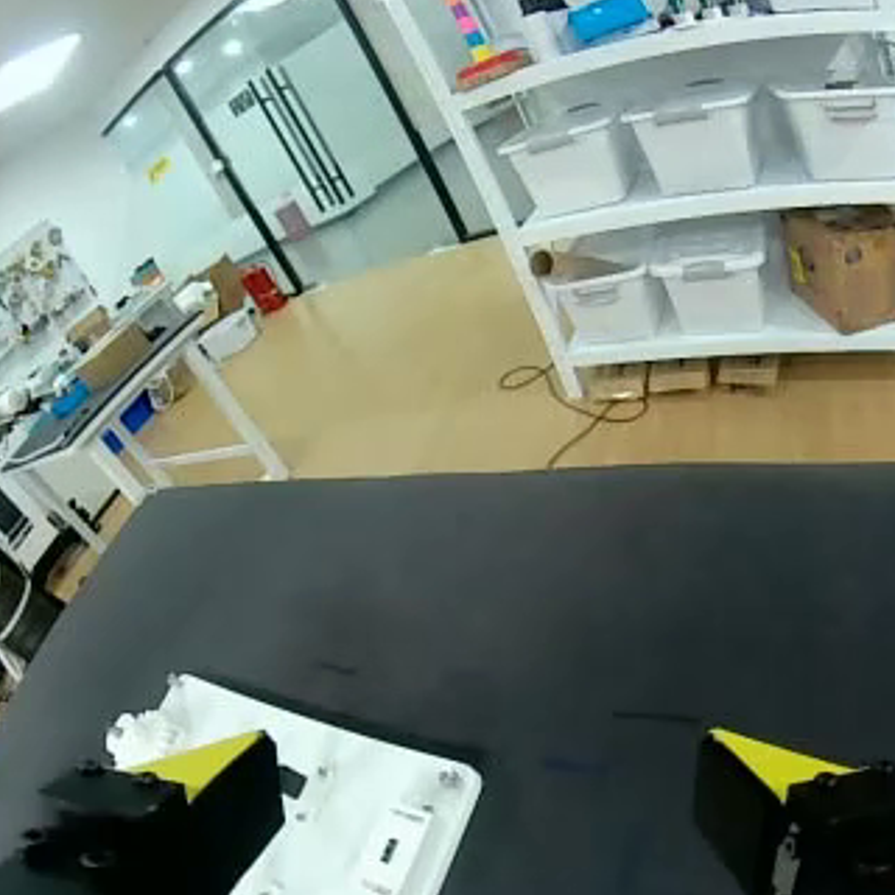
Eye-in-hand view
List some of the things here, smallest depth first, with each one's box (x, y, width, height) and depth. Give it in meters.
white plastic bin: [624, 78, 134, 118]; 1.042 m
white plastic bin: [498, 103, 137, 112]; 1.224 m
white plastic bin: [652, 218, 114, 118]; 1.314 m
cardboard box: [716, 355, 64, 34]; 1.436 m
white plastic bin: [543, 232, 125, 112]; 1.482 m
cardboard box: [649, 358, 61, 39]; 1.579 m
cardboard box: [78, 324, 73, 70]; 1.602 m
cardboard box: [582, 364, 67, 39]; 1.678 m
cardboard box: [204, 257, 45, 59]; 3.337 m

